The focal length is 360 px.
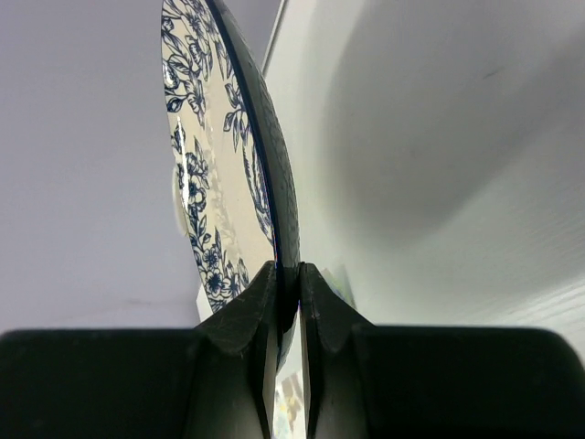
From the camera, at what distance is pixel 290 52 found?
40.9 centimetres

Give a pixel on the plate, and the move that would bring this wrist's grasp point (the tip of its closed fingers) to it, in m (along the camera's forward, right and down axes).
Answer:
(219,155), offset (0.089, -0.046, -0.062)

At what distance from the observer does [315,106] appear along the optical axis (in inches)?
14.48

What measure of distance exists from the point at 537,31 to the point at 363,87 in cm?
13.7

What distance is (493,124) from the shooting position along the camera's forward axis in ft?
0.648

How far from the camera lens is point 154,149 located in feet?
1.803

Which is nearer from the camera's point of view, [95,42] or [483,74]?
[483,74]

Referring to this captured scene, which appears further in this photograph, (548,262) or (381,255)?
(381,255)

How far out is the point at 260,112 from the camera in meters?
0.125

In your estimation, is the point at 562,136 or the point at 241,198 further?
the point at 241,198

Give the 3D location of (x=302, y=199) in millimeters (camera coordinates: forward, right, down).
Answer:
(411, 15, -21)

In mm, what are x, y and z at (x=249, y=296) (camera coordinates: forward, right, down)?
(101, -11, 22)

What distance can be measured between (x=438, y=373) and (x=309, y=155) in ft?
1.201

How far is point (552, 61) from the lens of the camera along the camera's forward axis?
0.168m

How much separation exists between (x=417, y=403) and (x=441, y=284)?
9.08 inches

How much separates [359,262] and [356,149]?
0.100 meters

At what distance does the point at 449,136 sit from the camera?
0.224 metres

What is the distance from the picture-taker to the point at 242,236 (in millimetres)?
230
